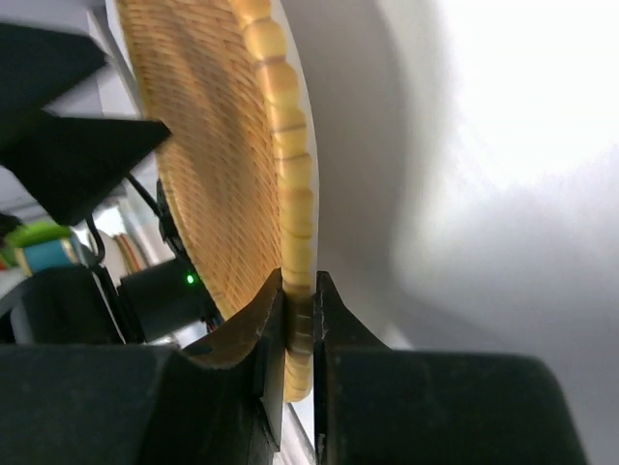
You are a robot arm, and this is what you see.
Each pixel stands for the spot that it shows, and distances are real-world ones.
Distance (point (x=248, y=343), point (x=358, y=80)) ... 7.6 centimetres
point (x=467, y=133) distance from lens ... 8.5 centimetres
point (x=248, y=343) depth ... 7.8 centimetres
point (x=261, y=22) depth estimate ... 9.1 centimetres
